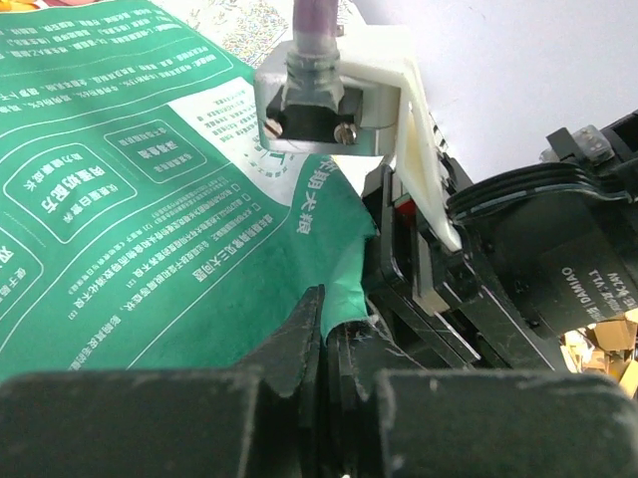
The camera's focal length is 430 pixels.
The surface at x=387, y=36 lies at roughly 11.9 cm from the camera.
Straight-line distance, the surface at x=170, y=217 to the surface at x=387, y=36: 9.2 cm.
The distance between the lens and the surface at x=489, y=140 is 70.9 cm.
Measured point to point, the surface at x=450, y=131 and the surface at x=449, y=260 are 67.0 cm apart.
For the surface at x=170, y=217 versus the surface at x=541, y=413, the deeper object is the surface at x=170, y=217.
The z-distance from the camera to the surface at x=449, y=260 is 11.9 cm.
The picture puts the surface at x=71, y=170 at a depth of 15.0 cm.
